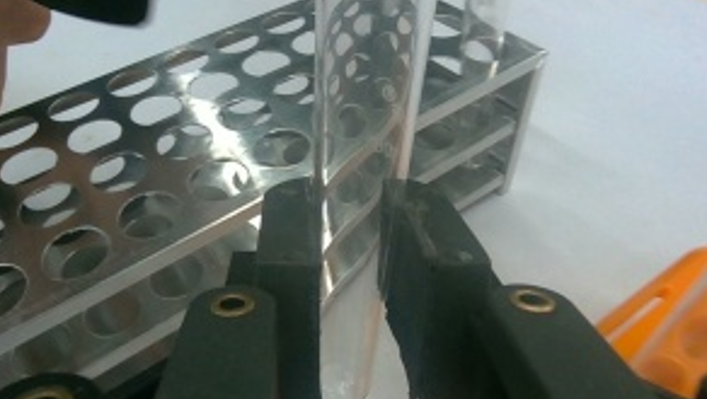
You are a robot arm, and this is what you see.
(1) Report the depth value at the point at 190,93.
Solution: approx. 19.3 centimeters
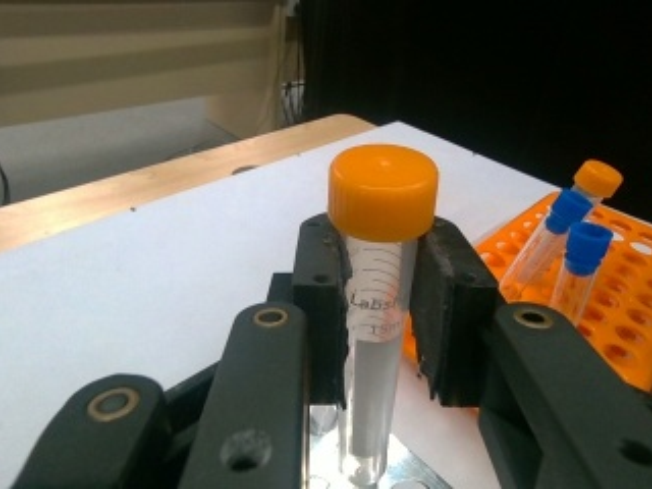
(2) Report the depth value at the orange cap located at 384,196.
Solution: approx. 7.7 centimeters
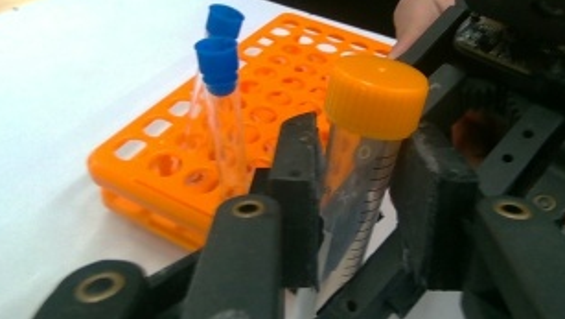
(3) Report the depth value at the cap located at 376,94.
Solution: approx. 7.9 centimeters
